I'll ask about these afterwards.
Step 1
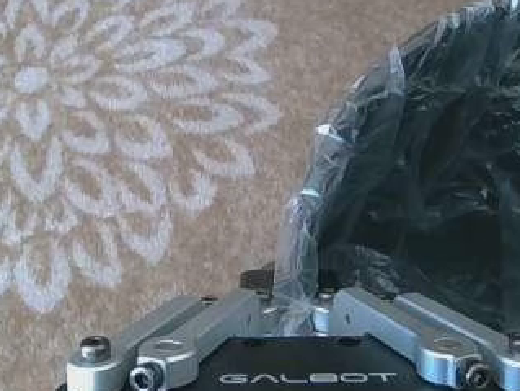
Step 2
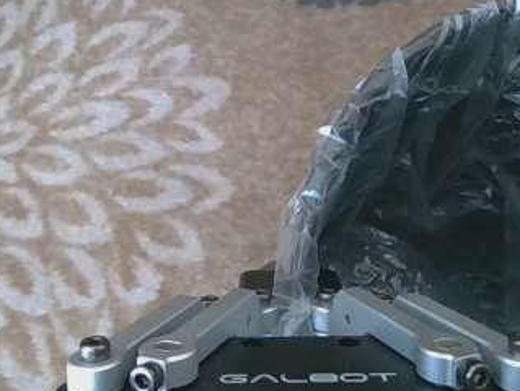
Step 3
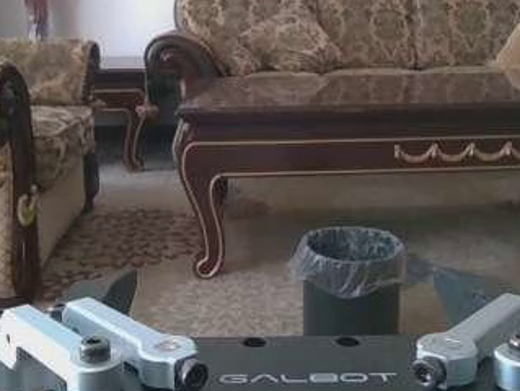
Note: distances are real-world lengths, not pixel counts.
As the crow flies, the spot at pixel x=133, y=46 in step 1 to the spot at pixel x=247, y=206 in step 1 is 8 inches.
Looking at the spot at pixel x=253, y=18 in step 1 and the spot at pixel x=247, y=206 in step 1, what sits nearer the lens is the spot at pixel x=247, y=206 in step 1.
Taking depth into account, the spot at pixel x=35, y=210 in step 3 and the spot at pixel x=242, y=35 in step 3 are 75 inches apart.
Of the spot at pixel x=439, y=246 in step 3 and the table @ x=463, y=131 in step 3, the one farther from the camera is the spot at pixel x=439, y=246 in step 3.
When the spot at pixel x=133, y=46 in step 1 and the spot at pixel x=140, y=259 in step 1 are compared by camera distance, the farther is the spot at pixel x=133, y=46 in step 1.
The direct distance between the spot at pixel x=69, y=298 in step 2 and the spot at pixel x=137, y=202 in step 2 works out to 3 inches.
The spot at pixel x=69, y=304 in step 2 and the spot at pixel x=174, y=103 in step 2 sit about 7 inches from each other.
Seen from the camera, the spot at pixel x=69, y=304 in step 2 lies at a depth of 18 inches.
